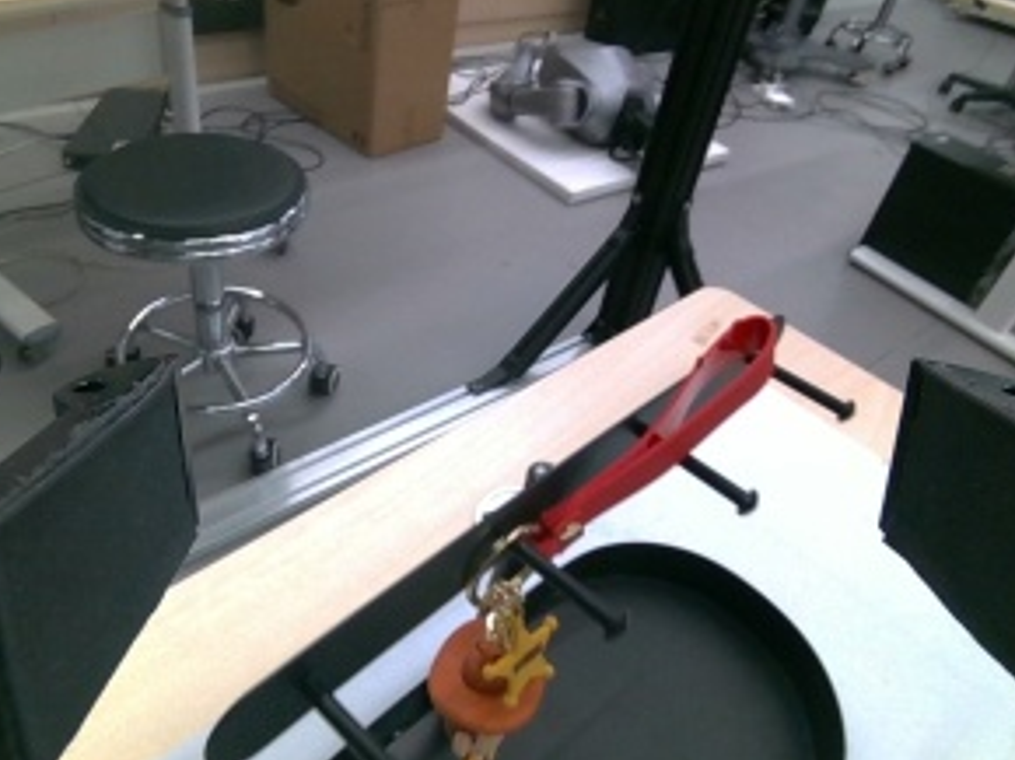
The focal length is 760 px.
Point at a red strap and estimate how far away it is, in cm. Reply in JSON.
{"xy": [743, 344], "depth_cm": 26.0}
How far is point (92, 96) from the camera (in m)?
2.185
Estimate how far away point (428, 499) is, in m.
0.471
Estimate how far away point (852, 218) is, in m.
2.254
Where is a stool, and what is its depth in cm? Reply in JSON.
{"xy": [190, 201], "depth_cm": 100.5}
